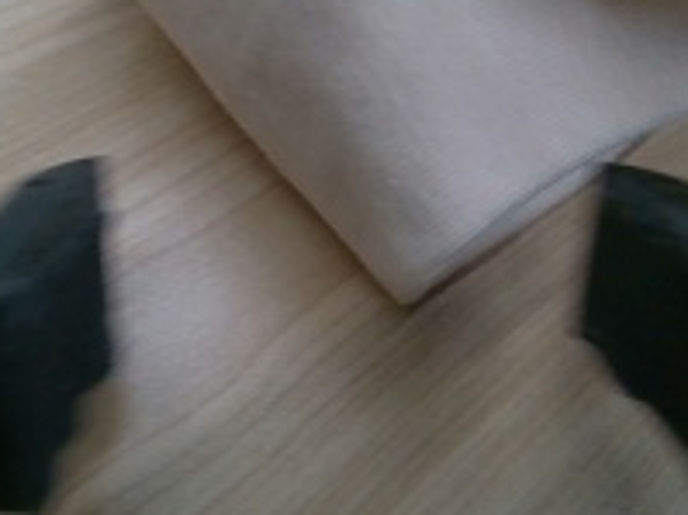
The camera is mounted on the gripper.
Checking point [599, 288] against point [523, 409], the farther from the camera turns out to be point [523, 409].
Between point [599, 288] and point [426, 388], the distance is 3 centimeters.
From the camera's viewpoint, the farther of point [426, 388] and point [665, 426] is point [426, 388].
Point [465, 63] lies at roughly 10 centimeters from the camera.
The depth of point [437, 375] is 11 centimeters.
